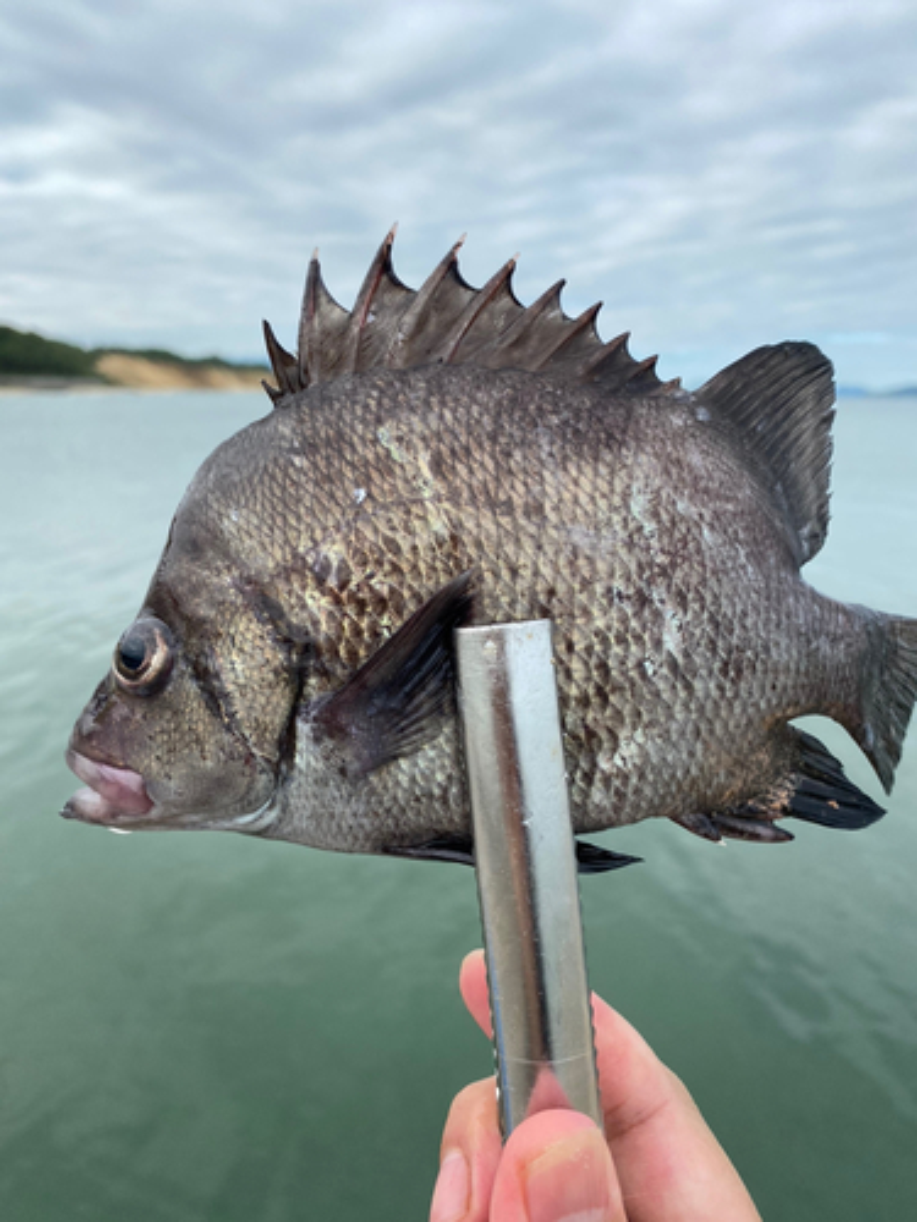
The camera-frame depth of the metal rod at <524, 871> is 17.4 cm.
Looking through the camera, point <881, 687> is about 23.6 cm away.
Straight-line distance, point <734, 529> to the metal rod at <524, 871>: 9.0 cm.
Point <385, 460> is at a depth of 21.5 cm.
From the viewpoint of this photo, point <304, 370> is 22.8 cm away.
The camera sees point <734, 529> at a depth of 21.9 cm.
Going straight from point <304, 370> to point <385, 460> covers 3.2 cm.
